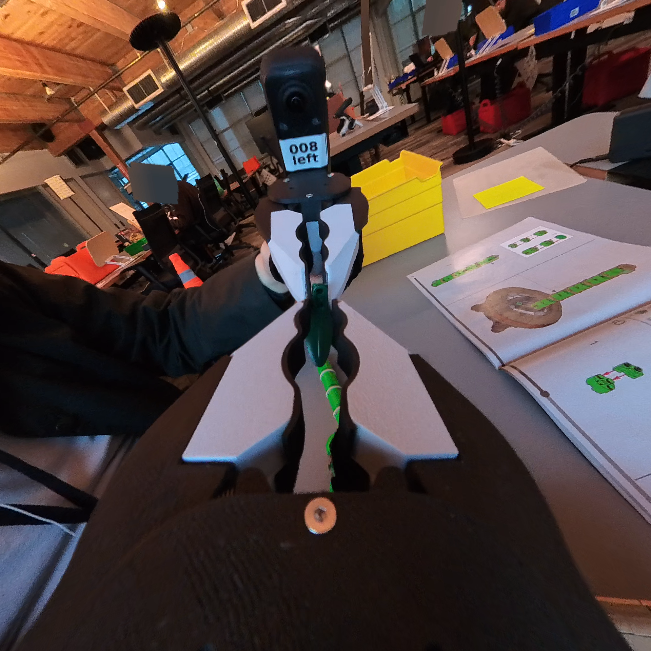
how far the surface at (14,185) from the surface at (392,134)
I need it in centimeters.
661.3 cm.
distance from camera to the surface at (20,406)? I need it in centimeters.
27.7 cm.
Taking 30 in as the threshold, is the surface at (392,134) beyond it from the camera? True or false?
True.
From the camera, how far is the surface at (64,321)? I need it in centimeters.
34.0 cm.
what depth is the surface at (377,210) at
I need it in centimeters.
39.7 cm.
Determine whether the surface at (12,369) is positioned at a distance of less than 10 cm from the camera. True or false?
False.
